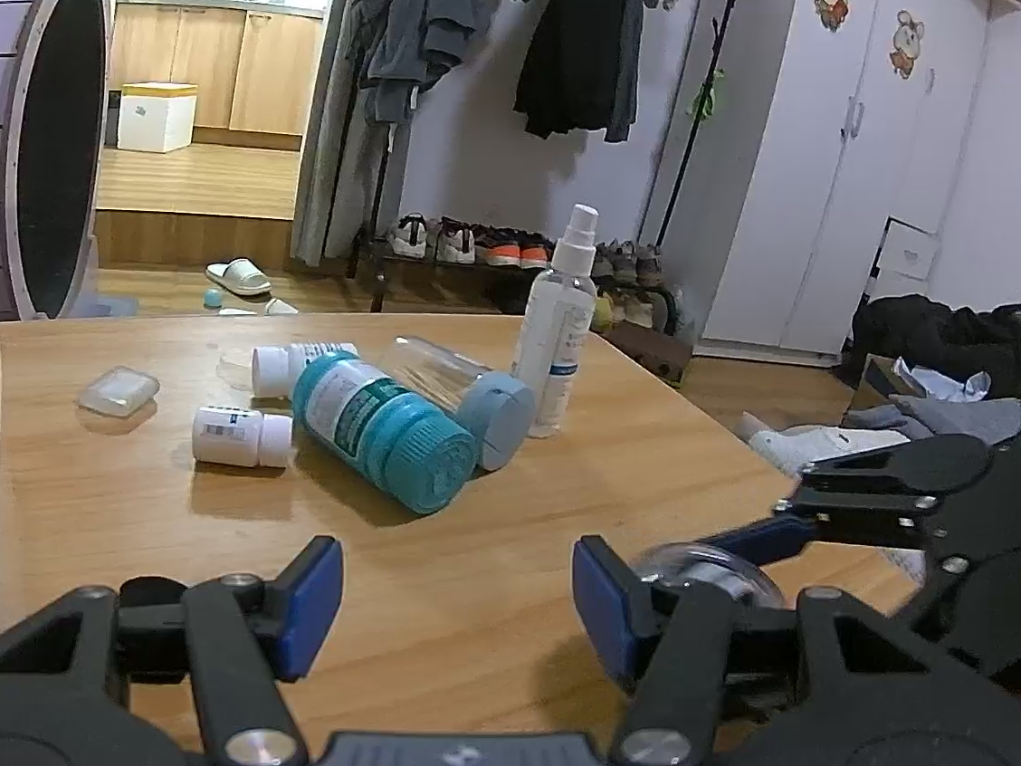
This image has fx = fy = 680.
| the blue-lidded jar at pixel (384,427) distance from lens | 0.30 metres. |
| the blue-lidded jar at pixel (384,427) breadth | 0.04 metres. |
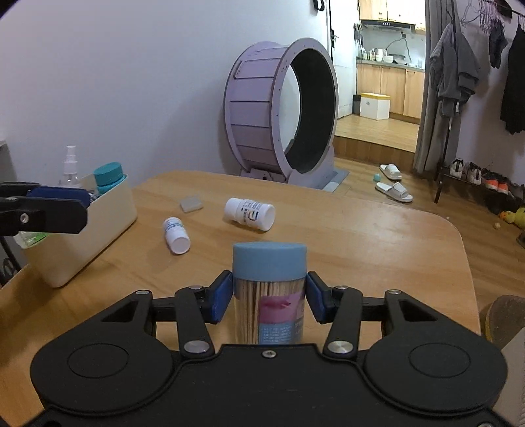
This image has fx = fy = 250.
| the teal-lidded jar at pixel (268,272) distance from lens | 0.13 metres. |
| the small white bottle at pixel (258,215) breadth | 0.03 metres. |
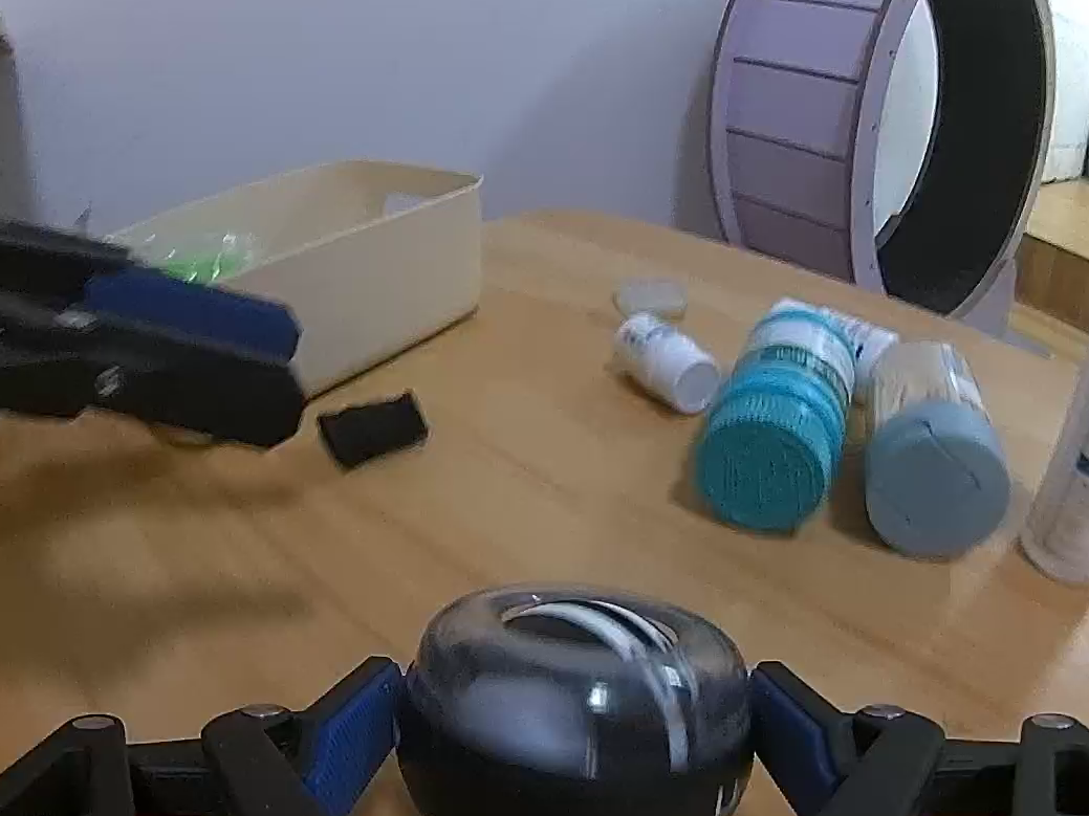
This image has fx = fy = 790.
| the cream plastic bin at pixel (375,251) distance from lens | 0.32 metres. |
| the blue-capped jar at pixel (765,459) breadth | 0.04 metres. |
